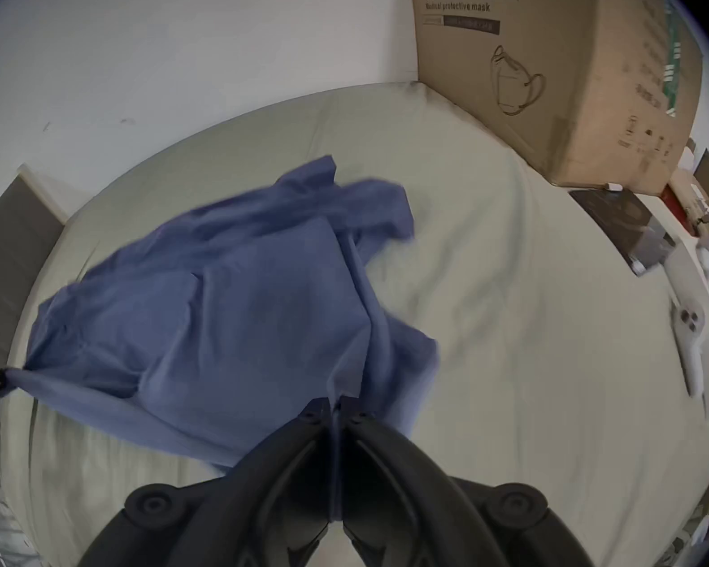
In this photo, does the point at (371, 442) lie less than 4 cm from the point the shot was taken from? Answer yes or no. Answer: no
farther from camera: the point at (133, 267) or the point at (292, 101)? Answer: point at (292, 101)
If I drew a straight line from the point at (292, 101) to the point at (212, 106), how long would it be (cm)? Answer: 24.4
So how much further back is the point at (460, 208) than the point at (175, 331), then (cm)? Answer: 6.4
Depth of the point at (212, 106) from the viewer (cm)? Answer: 55.9
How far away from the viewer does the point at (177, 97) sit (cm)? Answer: 49.5
